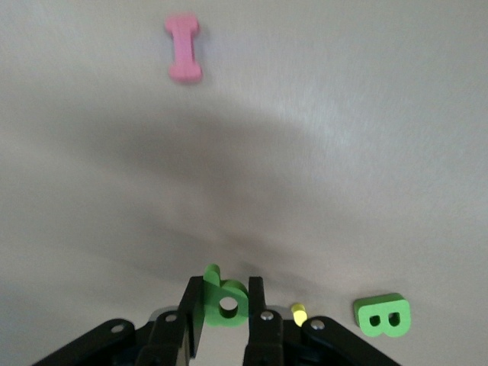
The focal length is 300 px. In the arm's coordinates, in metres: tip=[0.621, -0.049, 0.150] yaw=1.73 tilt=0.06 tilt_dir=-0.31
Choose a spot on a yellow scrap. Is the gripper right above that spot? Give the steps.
Yellow scrap: pixel (299, 311)
Spot straight below the gripper: (226, 291)
Offset right in the image ~ 0.047 m
Offset up in the image ~ -0.039 m
Image right, in the arm's axes = (cos(yaw), sin(yaw)) = (cos(1.73), sin(1.73)) = (-0.159, 0.987)
Image up, in the arm's axes = (-sin(yaw), cos(yaw)) = (-0.987, -0.159)
Move = offset right * image right + offset up * image up = 0.047 * (-0.159, 0.987) + (-0.039) * (-0.987, -0.159) = (0.031, 0.053) m
Target = tip + move = (0.621, -0.049) + (0.031, 0.053) = (0.652, 0.004) m
Distance to move = sqrt(0.031**2 + 0.053**2) = 0.061 m
Lined up (within 0.02 m)? 0.061 >= 0.02, so no
